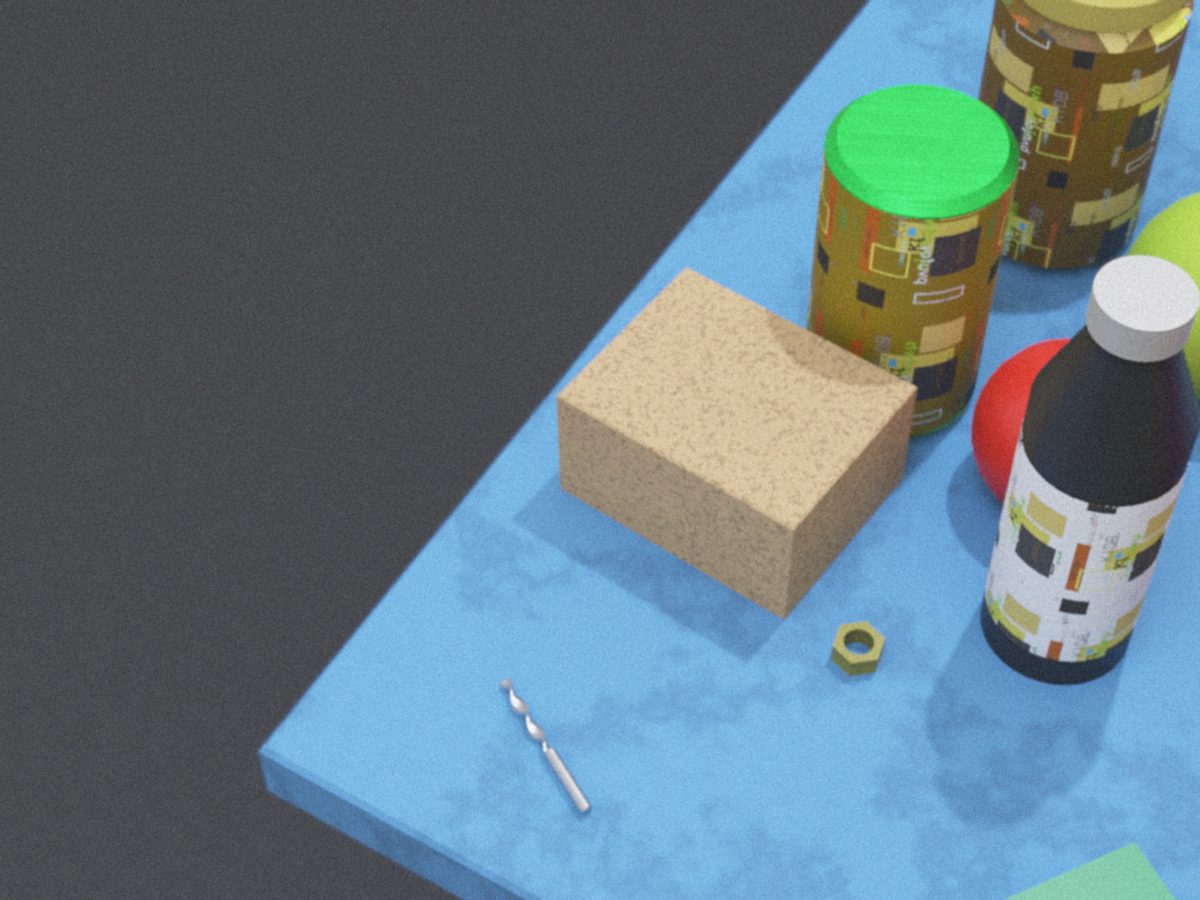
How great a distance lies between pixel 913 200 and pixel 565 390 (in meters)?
0.137

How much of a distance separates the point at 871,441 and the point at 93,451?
1.185 m

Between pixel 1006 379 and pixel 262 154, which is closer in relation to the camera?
pixel 1006 379

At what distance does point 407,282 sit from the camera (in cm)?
189.9

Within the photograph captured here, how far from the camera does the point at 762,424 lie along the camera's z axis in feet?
2.350

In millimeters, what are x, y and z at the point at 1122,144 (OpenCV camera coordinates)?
(196, -114, 781)

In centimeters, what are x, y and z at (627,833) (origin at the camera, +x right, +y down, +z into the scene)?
(0.9, 12.4, 67.6)

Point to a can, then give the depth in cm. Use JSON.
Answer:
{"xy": [913, 238], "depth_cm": 69.6}

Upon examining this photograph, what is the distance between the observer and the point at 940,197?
68.8 cm

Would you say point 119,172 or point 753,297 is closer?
point 753,297

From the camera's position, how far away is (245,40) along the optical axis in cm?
211.8

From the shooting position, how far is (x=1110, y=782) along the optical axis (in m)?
0.687

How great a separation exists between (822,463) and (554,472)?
11.4 centimetres

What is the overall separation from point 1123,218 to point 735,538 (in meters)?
0.225

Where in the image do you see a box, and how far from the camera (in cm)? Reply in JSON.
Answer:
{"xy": [734, 439], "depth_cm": 71.2}

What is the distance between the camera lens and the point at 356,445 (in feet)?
5.829

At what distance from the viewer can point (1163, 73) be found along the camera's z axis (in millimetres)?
763

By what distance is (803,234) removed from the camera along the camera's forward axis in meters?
0.850

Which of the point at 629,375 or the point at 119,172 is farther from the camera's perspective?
the point at 119,172
